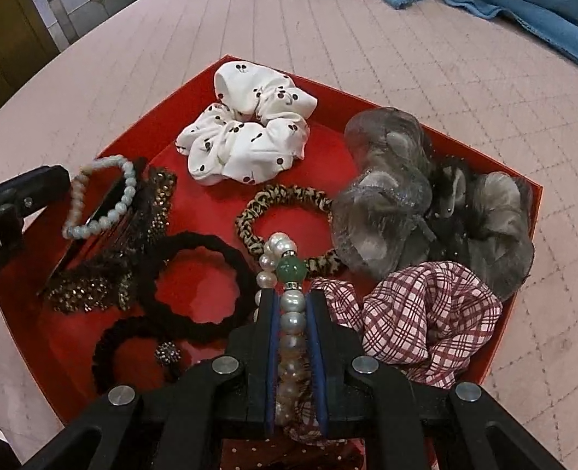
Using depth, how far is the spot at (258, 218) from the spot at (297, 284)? Straight line: 7 centimetres.
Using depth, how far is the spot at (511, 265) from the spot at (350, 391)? Straight line: 9 centimetres.
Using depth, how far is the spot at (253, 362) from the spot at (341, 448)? Straight line: 7 centimetres.
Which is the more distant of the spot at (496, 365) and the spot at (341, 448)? The spot at (496, 365) lies farther out.
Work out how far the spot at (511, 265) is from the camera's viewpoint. About 12 centimetres.
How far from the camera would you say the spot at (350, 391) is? I'd estimate 7 centimetres.
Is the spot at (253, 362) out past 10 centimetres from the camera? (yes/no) No
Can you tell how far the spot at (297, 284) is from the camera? The spot at (297, 284) sits about 13 centimetres away.
